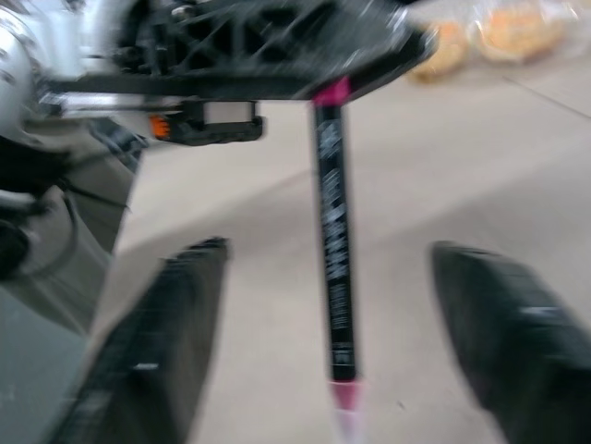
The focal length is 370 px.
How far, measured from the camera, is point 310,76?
0.085m

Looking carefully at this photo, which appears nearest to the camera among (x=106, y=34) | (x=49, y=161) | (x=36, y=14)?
(x=106, y=34)

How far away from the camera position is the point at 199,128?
13.9 centimetres

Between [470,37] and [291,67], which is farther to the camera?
[470,37]

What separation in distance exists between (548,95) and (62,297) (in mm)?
883

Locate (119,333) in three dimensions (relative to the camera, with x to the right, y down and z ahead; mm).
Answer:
(-29, 19, 61)

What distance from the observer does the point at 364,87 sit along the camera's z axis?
0.310 feet

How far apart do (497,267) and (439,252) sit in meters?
0.026

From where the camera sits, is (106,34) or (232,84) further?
(106,34)

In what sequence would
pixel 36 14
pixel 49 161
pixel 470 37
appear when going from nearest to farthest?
pixel 36 14, pixel 49 161, pixel 470 37

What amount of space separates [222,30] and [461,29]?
313 millimetres

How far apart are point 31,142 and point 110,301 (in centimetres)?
13.2

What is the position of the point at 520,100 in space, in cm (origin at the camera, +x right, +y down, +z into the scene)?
(18.0, -9.5, 28.1)

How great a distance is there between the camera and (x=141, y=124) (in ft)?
0.444

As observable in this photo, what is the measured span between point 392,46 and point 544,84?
0.911 ft

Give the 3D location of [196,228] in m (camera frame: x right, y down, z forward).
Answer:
(-0.081, 0.006, 0.311)

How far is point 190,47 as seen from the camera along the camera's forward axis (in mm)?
101

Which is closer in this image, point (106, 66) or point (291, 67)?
point (291, 67)

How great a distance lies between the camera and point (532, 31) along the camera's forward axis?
291 mm

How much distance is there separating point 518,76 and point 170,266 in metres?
0.340

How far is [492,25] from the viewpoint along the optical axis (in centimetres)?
30.9

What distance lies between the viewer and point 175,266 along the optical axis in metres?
0.077

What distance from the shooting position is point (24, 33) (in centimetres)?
16.6
